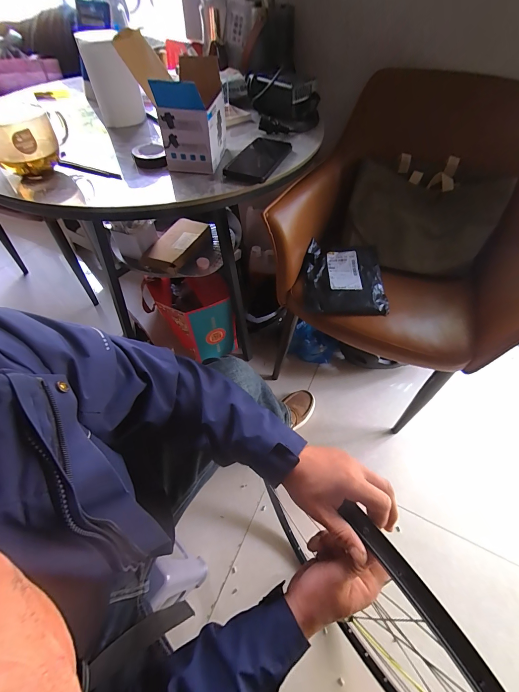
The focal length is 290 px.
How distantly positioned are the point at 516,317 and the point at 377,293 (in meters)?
0.259

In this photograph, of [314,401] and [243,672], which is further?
[314,401]

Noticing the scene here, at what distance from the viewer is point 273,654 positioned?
32.5 cm

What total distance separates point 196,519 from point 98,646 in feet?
1.522

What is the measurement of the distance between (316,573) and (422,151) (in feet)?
2.955

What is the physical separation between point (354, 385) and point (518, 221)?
2.080 ft

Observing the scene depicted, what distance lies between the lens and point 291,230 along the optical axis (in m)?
0.672

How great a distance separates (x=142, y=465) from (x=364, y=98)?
905 mm

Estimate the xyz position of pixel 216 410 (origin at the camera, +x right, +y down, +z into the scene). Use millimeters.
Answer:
(-57, 87, 387)

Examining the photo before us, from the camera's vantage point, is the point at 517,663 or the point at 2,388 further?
the point at 517,663

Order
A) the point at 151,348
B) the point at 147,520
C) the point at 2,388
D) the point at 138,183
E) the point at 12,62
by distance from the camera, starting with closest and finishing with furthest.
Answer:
the point at 2,388, the point at 147,520, the point at 151,348, the point at 138,183, the point at 12,62

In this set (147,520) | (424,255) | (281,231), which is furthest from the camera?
(424,255)

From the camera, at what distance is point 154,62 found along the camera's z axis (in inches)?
17.82

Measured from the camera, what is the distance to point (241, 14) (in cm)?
65.8

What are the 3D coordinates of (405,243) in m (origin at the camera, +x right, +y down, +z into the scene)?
(0.380, -0.266, 0.752)

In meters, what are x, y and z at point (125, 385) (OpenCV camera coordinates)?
(-0.161, 0.047, 0.348)

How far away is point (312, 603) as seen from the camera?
0.336m

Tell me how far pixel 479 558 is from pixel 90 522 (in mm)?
994

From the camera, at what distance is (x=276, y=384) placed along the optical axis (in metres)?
1.054

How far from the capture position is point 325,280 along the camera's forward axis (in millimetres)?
706

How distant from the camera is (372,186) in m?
0.747

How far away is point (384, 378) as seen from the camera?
1057mm

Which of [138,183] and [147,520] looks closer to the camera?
[147,520]
